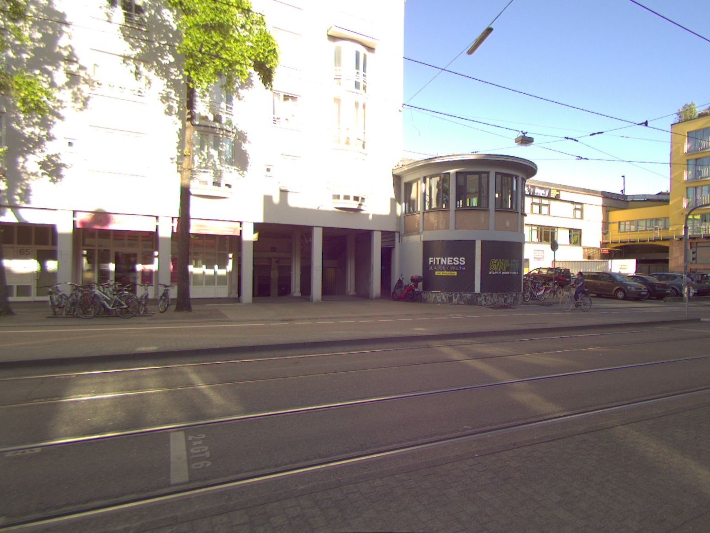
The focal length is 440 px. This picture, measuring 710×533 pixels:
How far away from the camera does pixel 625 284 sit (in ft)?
82.0

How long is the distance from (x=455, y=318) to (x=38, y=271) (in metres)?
17.2

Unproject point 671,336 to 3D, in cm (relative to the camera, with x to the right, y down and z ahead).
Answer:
(798, 168, 1049)

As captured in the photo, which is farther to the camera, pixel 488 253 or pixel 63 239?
pixel 488 253

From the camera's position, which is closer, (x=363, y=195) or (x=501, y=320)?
(x=501, y=320)

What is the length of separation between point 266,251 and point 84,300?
44.0ft

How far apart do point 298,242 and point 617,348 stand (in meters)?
21.9

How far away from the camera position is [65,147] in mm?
16843

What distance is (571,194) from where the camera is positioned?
49.0 meters

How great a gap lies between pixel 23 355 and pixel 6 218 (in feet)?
38.3

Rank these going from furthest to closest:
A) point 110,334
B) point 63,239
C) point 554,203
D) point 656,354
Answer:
point 554,203
point 63,239
point 110,334
point 656,354

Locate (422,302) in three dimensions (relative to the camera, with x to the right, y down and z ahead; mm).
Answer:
(3093, 1562, 19709)

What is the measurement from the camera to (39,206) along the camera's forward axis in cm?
1662

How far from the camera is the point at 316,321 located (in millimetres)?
13035

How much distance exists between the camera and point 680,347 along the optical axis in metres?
8.90

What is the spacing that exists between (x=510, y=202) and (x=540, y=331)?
11.0 m

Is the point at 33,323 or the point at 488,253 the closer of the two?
the point at 33,323

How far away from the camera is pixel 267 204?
20153 millimetres

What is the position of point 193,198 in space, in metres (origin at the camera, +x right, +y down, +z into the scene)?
(-6.71, -2.71, 18.75)

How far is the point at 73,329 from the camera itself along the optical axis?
11229 millimetres

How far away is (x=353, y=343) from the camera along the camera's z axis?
363 inches

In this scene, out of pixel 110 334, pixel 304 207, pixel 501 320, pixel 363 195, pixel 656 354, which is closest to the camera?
pixel 656 354

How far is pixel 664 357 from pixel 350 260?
18.5m
